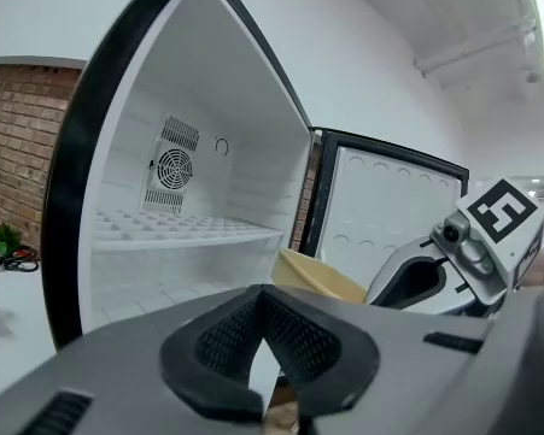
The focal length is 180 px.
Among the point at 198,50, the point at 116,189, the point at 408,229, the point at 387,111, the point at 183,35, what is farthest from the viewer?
the point at 387,111

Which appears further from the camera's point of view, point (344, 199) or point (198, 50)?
point (344, 199)

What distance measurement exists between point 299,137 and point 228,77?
0.736ft

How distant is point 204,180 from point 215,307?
0.370 meters

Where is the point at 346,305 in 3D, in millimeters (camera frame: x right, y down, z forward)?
(35, 42, 81)

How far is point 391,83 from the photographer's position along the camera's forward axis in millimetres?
1089

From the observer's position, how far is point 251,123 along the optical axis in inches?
14.34

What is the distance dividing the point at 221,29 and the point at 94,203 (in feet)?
0.661

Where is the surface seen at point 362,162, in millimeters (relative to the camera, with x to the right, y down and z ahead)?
(206, -120, 378)

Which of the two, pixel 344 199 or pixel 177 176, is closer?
pixel 177 176

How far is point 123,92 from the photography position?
2.75 inches

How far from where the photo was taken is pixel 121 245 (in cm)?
11.0

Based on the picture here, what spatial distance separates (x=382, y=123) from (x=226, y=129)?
121.5 centimetres

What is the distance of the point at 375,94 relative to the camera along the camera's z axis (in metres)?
1.019

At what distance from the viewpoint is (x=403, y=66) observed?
1.158 m

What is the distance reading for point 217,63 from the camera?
18.1 centimetres

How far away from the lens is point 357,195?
38.5cm

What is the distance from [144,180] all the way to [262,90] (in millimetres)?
257

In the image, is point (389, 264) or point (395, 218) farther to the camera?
point (395, 218)

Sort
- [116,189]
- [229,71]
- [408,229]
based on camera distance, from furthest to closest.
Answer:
1. [408,229]
2. [116,189]
3. [229,71]

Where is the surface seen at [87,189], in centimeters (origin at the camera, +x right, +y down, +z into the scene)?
(-10.0, -1.2, 7.1)

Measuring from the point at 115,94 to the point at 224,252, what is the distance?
427mm

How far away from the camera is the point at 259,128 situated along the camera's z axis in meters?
0.382
